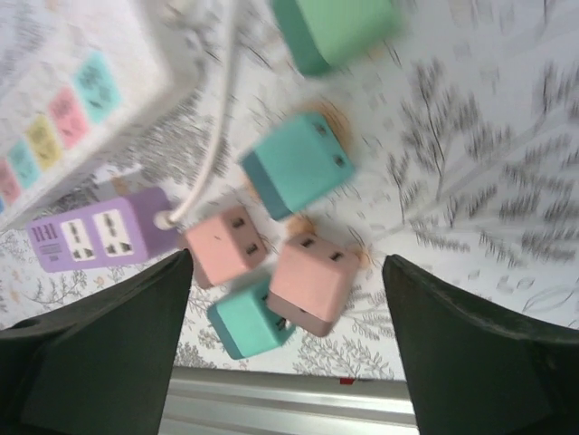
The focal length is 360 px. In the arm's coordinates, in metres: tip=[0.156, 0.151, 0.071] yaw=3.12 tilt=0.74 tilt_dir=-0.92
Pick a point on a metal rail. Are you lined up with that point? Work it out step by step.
Metal rail: at (289, 403)
Going straight down, the gripper lands at: (341, 222)
Offset right in the picture ≈ -0.035 m
Offset up in the picture ≈ -0.149 m
Picture right, in the arm's axes = (cos(yaw), sin(yaw)) = (cos(3.12), sin(3.12)) = (-1.000, 0.022)
Picture up, in the arm's axes = (-sin(yaw), cos(yaw)) = (-0.022, -1.000)
Move = offset right × picture right + offset up × picture up = -0.035 × (-1.000, 0.022) + (-0.149) × (-0.022, -1.000) = (0.038, 0.148) m
Target = tip + move = (0.156, 0.151) + (0.038, 0.148) = (0.194, 0.299) m
Distance to move = √(0.038² + 0.148²) = 0.153 m
Lined up (within 0.02 m)? 0.153 ≥ 0.02, so no
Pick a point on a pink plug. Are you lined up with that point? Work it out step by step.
Pink plug: at (312, 281)
Going straight down, the gripper lands at: (341, 222)
Offset right in the picture ≈ -0.005 m
Offset up in the picture ≈ -0.026 m
Picture right, in the arm's axes = (cos(yaw), sin(yaw)) = (cos(3.12), sin(3.12)) = (-1.000, 0.022)
Picture up, in the arm's axes = (-sin(yaw), cos(yaw)) = (-0.022, -1.000)
Move = offset right × picture right + offset up × picture up = -0.005 × (-1.000, 0.022) + (-0.026) × (-0.022, -1.000) = (0.006, 0.026) m
Target = tip + move = (0.156, 0.151) + (0.006, 0.026) = (0.162, 0.177) m
Distance to move = √(0.006² + 0.026²) = 0.027 m
Lined up (within 0.02 m)? 0.027 ≥ 0.02, so no
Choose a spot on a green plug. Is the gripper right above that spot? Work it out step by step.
Green plug: at (339, 27)
Going straight down, the gripper lands at: (341, 222)
Offset right in the picture ≈ 0.005 m
Offset up in the picture ≈ 0.093 m
Picture right, in the arm's axes = (cos(yaw), sin(yaw)) = (cos(3.12), sin(3.12)) = (-1.000, 0.022)
Picture up, in the arm's axes = (-sin(yaw), cos(yaw)) = (-0.022, -1.000)
Move = offset right × picture right + offset up × picture up = 0.005 × (-1.000, 0.022) + 0.093 × (-0.022, -1.000) = (-0.007, -0.093) m
Target = tip + move = (0.156, 0.151) + (-0.007, -0.093) = (0.149, 0.058) m
Distance to move = √((-0.007)² + (-0.093)²) = 0.093 m
Lined up (within 0.02 m)? 0.093 ≥ 0.02, so no
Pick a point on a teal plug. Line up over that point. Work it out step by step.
Teal plug: at (249, 323)
Going straight down, the gripper lands at: (341, 222)
Offset right in the picture ≈ -0.047 m
Offset up in the picture ≈ -0.066 m
Picture right, in the arm's axes = (cos(yaw), sin(yaw)) = (cos(3.12), sin(3.12)) = (-1.000, 0.022)
Picture up, in the arm's axes = (-sin(yaw), cos(yaw)) = (-0.022, -1.000)
Move = offset right × picture right + offset up × picture up = -0.047 × (-1.000, 0.022) + (-0.066) × (-0.022, -1.000) = (0.048, 0.065) m
Target = tip + move = (0.156, 0.151) + (0.048, 0.065) = (0.204, 0.216) m
Distance to move = √(0.048² + 0.065²) = 0.081 m
Lined up before moving (within 0.02 m)? 0.081 ≥ 0.02, so no
